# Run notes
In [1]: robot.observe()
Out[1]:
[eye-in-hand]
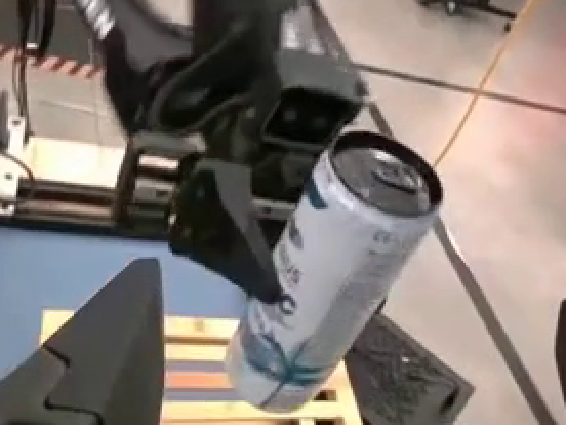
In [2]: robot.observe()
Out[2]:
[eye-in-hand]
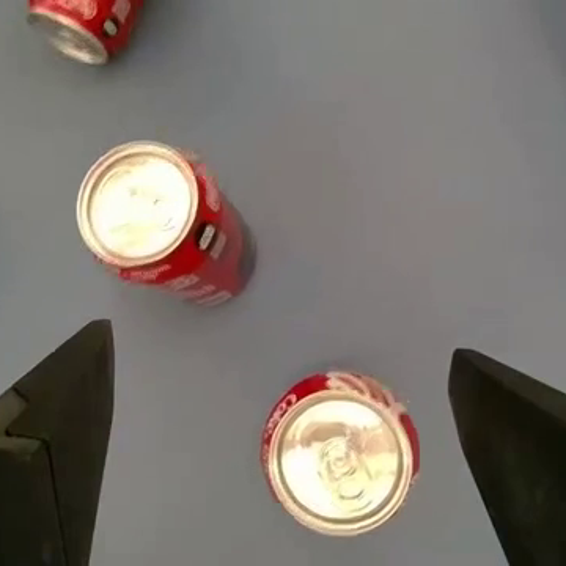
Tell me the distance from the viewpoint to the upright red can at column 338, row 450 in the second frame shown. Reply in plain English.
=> Approximately 19.0 cm.
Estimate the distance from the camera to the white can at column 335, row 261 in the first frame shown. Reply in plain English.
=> I'd estimate 29.5 cm.
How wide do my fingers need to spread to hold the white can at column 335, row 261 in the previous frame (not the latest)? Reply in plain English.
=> I'd put it at 5.8 cm.
